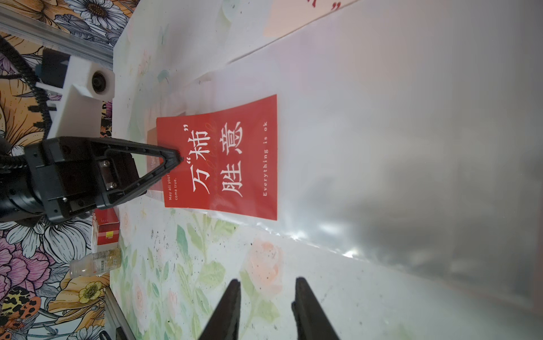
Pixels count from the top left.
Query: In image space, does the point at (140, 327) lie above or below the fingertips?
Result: In the photo, the point at (140, 327) is below the fingertips.
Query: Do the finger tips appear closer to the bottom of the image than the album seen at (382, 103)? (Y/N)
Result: Y.
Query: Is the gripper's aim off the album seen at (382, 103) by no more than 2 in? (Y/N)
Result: N
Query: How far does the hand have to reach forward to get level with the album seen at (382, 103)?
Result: Still 0.057 m.
